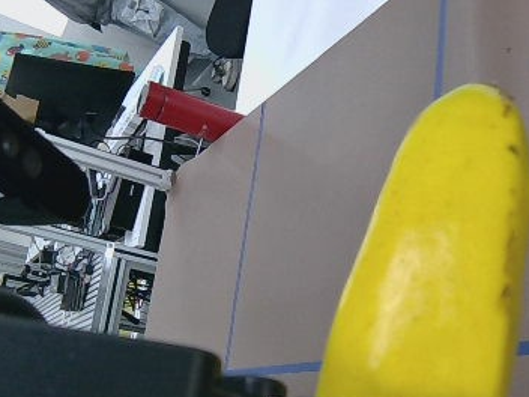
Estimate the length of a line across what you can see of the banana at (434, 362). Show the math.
Actual size ≈ 4.1 cm
Edge pixels: (328, 345), (509, 374)
Size in pixels = √((509 - 328)² + (374 - 345)²) = 183 px
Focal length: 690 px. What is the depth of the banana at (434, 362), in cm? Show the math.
Distance = focal length × actual size / size in pixels = 690 × 4.1 / 183 = 15.5 cm
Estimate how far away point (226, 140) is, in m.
1.122
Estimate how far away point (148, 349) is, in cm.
11.3
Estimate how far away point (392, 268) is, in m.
0.159
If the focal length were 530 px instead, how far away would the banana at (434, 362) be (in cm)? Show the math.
Distance = focal length × actual size / size in pixels = 530 × 4.1 / 183 = 11.9 cm
